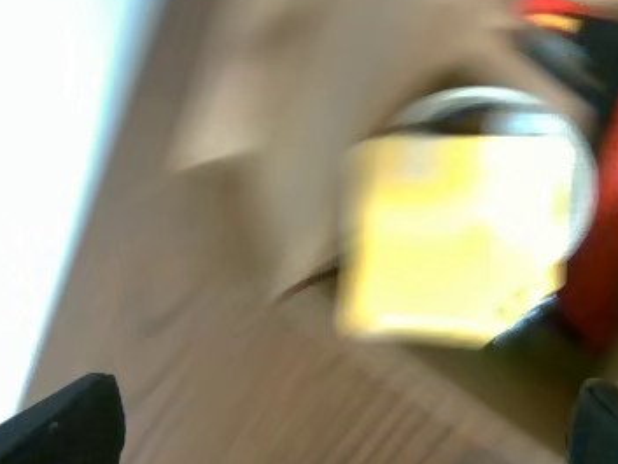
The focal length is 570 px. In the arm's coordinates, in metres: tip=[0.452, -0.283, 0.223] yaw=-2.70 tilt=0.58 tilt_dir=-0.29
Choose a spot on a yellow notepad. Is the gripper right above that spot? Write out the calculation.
Yellow notepad: at (461, 205)
Spot straight below the gripper: (489, 274)
Error right in the picture ≈ -0.011 m
Error up in the picture ≈ 0.025 m
Picture right, in the arm's axes = (cos(yaw), sin(yaw)) = (cos(-2.70), sin(-2.70)) = (-0.904, -0.427)
Picture up, in the arm's axes = (-sin(yaw), cos(yaw)) = (0.427, -0.904)
Move = error right · picture right + error up · picture up = -0.011 · (-0.904, -0.427) + 0.025 · (0.427, -0.904) = (0.021, -0.018) m
Goal = tip + move = (0.452, -0.283) + (0.021, -0.018) = (0.473, -0.301) m
Distance to move = √(0.021² + (-0.018)²) = 0.028 m
Lined up (within 0.02 m)? 0.028 ≥ 0.02, so no
